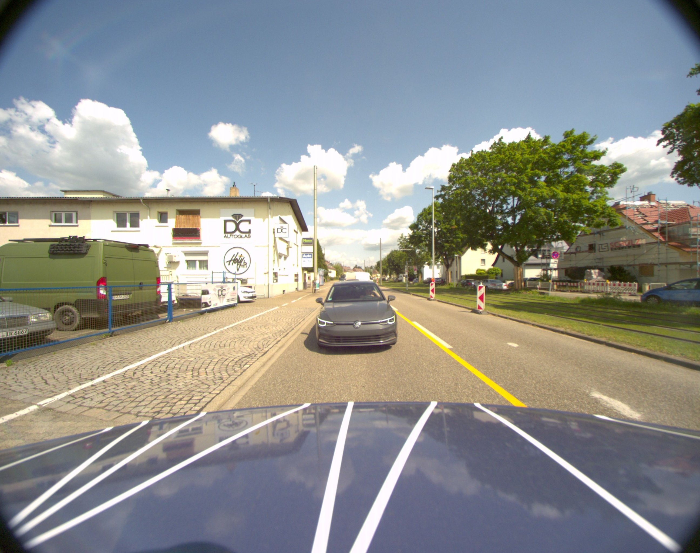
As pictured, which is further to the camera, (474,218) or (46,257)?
(474,218)

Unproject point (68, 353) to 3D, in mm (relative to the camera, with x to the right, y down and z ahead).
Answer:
(-6031, 1585, 5247)

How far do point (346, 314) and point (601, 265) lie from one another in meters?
37.7

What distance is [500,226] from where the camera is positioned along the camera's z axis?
83.0ft

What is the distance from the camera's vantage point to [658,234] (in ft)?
78.6

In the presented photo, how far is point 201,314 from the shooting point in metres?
9.66

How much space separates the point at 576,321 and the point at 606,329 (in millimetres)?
1718

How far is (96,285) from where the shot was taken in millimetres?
6610

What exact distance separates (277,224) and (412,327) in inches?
571

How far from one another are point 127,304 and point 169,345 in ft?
9.90

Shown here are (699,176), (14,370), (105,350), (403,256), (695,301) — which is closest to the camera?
(14,370)

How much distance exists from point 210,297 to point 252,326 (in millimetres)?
3430

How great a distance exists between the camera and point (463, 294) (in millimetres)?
22875

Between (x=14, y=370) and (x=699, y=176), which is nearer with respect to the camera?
(x=14, y=370)

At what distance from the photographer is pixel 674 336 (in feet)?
22.7

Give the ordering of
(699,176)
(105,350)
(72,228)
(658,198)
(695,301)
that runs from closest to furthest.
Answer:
1. (105,350)
2. (699,176)
3. (695,301)
4. (72,228)
5. (658,198)

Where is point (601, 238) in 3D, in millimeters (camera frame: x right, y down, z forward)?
(29186, -4786, 28725)

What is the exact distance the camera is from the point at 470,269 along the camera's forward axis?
59.7 metres

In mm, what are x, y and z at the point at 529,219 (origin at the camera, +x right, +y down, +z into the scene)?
(14049, -4695, 19404)

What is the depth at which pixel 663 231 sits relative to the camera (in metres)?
22.3

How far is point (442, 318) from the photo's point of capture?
9610 millimetres

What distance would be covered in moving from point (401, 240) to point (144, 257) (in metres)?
52.7

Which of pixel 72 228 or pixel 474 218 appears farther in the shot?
pixel 474 218
